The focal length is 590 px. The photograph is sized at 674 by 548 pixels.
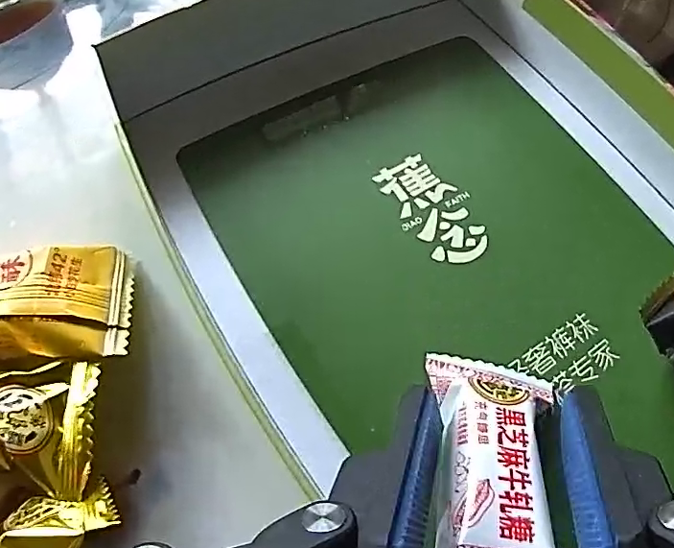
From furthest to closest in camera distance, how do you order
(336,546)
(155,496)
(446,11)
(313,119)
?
(446,11), (313,119), (155,496), (336,546)

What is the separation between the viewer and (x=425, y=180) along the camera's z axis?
0.178 metres

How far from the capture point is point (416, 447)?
3.90 inches

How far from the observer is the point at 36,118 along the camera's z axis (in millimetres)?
193

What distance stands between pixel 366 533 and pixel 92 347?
0.089 meters

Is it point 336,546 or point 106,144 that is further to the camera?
point 106,144

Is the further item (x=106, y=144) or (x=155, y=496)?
(x=106, y=144)

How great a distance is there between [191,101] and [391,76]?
0.232 ft

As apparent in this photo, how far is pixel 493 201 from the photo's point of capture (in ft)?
0.572

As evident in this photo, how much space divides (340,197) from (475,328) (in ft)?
0.183

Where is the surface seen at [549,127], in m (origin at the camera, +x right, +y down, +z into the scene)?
(0.072, -0.051, 0.189)

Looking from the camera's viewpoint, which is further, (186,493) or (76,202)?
(76,202)

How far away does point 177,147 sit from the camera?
184mm

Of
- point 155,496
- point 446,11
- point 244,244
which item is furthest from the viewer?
point 446,11

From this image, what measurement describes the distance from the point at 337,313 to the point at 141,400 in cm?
5.9

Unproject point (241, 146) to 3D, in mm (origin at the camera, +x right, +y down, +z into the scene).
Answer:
(-32, -40, 184)

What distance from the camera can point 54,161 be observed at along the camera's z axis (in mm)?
184

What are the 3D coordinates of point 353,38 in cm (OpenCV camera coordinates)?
(0.3, -8.7, 20.9)

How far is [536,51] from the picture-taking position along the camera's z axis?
7.76 inches

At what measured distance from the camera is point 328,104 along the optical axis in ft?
0.633

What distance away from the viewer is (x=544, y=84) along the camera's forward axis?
19.8cm
